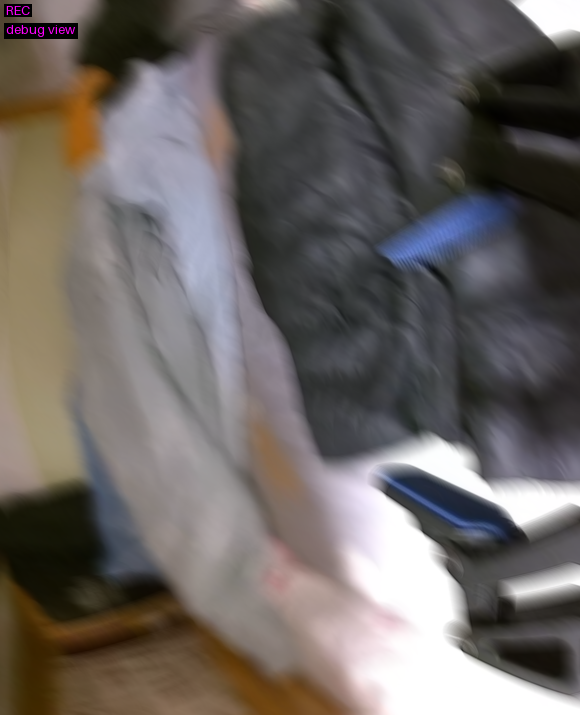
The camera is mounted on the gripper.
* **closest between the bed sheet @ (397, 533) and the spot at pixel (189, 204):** The bed sheet @ (397, 533)
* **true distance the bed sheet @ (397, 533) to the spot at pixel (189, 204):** 0.583 m
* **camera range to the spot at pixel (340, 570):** 0.429 m
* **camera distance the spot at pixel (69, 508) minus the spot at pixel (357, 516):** 0.398 m
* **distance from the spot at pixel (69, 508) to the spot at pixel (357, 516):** 0.935 m
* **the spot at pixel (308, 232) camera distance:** 0.280 m
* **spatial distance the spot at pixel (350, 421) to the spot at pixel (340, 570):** 0.331 m
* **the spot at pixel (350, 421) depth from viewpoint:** 0.266 m
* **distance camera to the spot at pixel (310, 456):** 0.429 m
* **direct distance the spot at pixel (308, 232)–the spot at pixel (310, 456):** 0.293 m
